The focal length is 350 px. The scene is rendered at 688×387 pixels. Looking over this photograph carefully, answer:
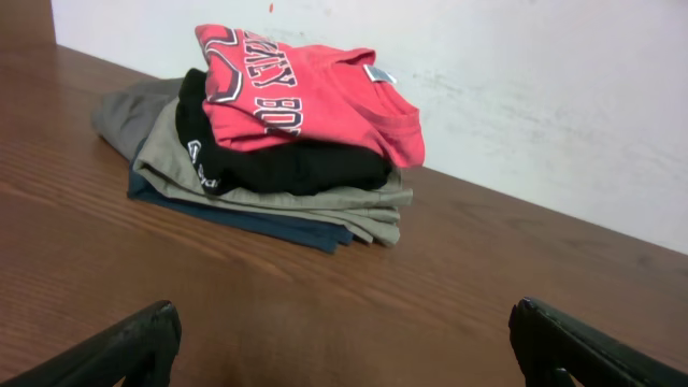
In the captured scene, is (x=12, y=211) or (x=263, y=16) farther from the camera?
(x=263, y=16)

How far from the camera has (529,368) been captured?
0.087 meters

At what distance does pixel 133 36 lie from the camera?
0.562 m

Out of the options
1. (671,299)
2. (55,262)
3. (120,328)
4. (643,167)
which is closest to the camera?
(120,328)

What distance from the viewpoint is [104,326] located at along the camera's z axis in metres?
0.234

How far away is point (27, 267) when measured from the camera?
0.252 metres

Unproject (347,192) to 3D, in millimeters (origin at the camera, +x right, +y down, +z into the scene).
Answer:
(1, -2, 369)

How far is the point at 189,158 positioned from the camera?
33.5cm

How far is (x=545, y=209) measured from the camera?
627 mm

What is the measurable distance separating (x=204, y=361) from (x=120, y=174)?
23.5 cm

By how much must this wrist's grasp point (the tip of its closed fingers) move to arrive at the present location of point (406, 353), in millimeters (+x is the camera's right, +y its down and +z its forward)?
(51, 97, 193)

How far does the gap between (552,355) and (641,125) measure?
24.90 inches

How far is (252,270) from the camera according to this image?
31.3 cm

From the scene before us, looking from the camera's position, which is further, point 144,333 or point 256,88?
point 256,88

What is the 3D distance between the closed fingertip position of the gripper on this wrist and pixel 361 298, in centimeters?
23.8

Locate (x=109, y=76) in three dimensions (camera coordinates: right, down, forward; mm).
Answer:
(-374, -186, 544)

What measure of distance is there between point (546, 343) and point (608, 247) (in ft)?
2.091

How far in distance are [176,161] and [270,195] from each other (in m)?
0.092

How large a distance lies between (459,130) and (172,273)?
1.538ft

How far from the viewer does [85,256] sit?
0.274 m

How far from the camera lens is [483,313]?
356 mm

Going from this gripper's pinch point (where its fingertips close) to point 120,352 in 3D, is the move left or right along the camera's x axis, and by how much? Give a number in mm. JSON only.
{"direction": "left", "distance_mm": 45}

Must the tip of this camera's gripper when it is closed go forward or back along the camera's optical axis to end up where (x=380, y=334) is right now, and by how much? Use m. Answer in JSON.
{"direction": "forward", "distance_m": 0.200}

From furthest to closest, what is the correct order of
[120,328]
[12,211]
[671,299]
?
[671,299] > [12,211] > [120,328]

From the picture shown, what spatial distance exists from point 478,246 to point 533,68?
0.922ft

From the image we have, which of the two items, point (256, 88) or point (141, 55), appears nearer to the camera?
point (256, 88)

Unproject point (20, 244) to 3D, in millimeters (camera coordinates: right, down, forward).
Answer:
(-250, 38, 265)
